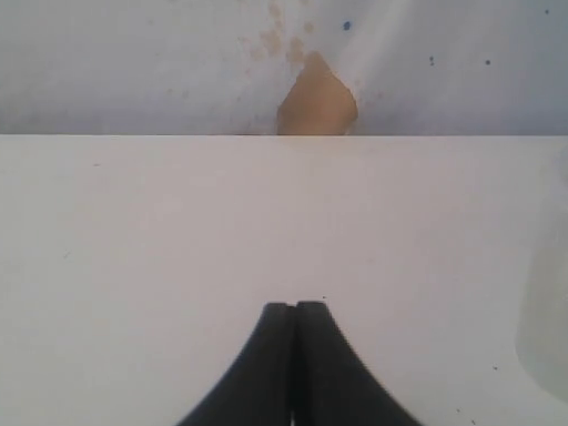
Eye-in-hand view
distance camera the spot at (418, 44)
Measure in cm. 64.8 cm
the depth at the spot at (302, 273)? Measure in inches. 17.6 in
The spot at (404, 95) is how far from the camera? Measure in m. 0.689 m
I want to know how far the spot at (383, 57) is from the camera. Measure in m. 0.655 m
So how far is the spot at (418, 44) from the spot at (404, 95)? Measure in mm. 67 mm
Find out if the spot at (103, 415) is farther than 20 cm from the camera yep
